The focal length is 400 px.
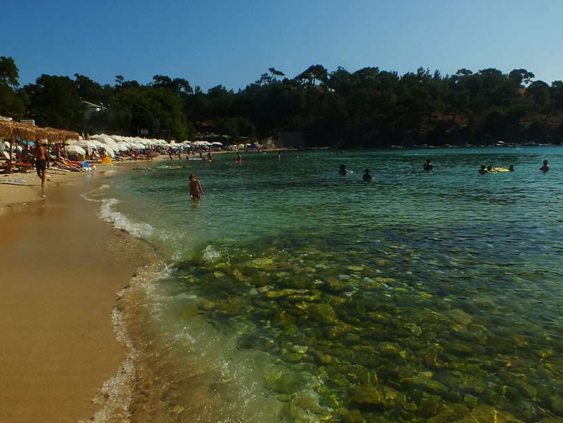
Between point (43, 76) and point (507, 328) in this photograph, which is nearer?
point (507, 328)

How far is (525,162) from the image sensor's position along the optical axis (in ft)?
160

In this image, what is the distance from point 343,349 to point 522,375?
1.83m

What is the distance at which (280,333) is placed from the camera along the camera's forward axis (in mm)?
5035

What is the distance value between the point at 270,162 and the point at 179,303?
52.7 meters

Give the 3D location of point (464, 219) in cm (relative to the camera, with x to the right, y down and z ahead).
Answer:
(586, 26, 1274)

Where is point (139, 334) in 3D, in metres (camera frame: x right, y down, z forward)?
(-1.78, 1.54, 4.90)

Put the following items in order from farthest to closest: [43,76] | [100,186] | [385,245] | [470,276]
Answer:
[43,76] > [100,186] > [385,245] > [470,276]

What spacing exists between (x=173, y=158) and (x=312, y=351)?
67711 mm

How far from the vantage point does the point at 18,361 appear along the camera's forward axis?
4028 millimetres

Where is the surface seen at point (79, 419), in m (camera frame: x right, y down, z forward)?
(-1.69, 1.74, 3.25)

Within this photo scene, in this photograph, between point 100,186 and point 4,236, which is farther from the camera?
point 100,186

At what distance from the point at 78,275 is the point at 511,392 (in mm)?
6665

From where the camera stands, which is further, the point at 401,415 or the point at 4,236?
the point at 4,236

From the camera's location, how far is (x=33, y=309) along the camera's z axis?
17.6ft

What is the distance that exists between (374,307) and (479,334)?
54.6 inches

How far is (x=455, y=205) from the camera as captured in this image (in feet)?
52.2

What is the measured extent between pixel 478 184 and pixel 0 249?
24.5 metres

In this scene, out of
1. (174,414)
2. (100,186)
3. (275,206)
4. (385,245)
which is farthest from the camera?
(100,186)

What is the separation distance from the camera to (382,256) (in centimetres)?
836

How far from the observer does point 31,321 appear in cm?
498

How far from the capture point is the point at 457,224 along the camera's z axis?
1199cm

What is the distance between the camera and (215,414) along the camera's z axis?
3.46 metres
